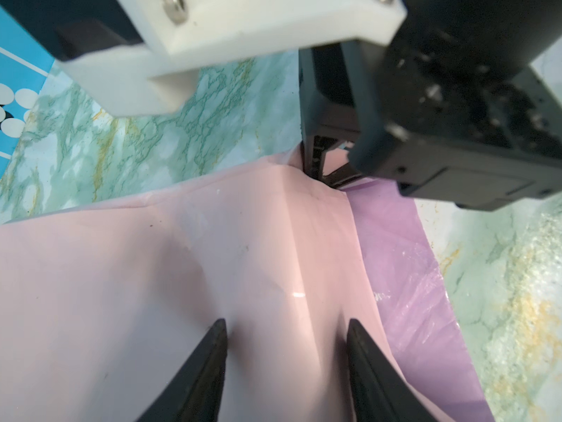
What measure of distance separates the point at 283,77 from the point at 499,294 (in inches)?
7.71

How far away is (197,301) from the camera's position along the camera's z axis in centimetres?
10.6

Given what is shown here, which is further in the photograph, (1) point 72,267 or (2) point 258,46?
(1) point 72,267

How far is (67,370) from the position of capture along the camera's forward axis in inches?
4.02

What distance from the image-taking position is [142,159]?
0.749 ft

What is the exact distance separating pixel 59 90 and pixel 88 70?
332 mm

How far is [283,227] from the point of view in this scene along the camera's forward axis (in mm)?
93

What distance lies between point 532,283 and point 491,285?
1.9 centimetres

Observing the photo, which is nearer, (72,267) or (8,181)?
(72,267)

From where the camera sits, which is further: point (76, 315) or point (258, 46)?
point (76, 315)

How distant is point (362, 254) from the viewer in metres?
0.145

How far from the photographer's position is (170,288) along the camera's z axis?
0.364ft

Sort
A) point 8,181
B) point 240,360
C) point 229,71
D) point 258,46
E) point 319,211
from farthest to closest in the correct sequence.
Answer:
1. point 8,181
2. point 229,71
3. point 319,211
4. point 240,360
5. point 258,46

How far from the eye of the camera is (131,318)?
4.24 inches

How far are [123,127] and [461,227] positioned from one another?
0.991ft

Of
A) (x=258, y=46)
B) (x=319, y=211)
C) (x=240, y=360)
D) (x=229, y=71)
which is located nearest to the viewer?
(x=258, y=46)

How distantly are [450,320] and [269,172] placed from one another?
0.129 m

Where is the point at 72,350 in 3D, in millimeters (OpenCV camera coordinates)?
(-86, 54, 103)

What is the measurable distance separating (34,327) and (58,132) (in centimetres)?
26.8

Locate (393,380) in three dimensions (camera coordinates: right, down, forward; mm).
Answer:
(30, 42, 65)

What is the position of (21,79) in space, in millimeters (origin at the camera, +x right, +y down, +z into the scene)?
(-347, -165, 313)

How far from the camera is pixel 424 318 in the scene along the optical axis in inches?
5.35

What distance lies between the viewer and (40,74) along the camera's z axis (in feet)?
1.062
